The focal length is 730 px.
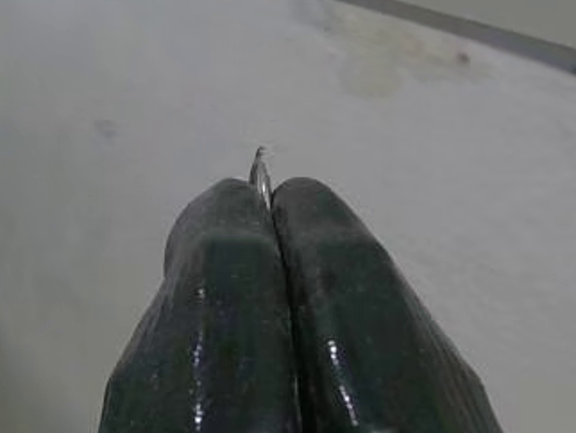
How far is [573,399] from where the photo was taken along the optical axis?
0.360 metres

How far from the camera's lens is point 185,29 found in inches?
19.09

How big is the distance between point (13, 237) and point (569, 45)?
638 millimetres

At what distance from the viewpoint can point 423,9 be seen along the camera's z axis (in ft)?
1.171

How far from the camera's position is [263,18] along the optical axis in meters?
0.432

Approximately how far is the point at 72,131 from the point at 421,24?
379 millimetres

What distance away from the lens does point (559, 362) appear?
36.0 centimetres

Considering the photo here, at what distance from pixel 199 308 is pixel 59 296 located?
71.5 cm

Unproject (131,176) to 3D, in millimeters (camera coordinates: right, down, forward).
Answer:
(-129, -33, 583)

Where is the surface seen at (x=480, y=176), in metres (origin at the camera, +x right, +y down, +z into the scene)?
(0.092, -0.020, 0.362)

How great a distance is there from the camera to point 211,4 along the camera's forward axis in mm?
459

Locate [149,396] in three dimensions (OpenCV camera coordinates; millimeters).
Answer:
(-12, 15, 61)

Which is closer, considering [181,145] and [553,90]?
[553,90]

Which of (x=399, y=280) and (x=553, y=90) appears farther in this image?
(x=553, y=90)

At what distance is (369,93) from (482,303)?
12.2cm

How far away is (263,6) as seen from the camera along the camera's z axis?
429 millimetres

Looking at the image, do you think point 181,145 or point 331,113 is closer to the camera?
point 331,113

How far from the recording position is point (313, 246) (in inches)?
3.01

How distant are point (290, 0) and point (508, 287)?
19.5cm

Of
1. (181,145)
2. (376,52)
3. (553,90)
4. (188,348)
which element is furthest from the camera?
(181,145)

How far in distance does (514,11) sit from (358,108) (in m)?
0.101

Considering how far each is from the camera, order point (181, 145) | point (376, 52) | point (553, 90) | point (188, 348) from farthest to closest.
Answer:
1. point (181, 145)
2. point (376, 52)
3. point (553, 90)
4. point (188, 348)

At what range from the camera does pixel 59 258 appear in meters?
0.717
